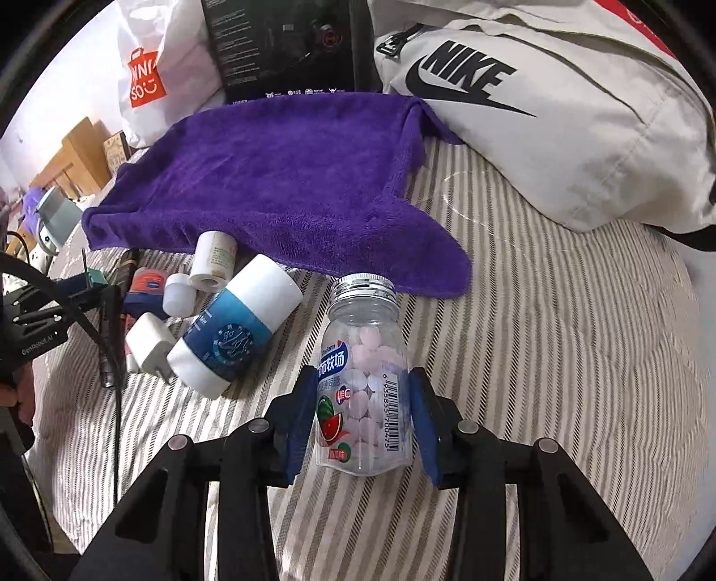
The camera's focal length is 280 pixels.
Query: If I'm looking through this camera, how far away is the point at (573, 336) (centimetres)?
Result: 13.6 cm.
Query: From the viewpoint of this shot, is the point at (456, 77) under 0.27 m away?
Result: Yes.
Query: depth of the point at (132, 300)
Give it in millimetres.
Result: 138 mm.
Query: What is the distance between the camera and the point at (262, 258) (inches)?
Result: 5.2 in.
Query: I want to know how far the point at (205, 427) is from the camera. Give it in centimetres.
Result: 12.3 cm.
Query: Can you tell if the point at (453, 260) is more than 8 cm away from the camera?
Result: Yes.
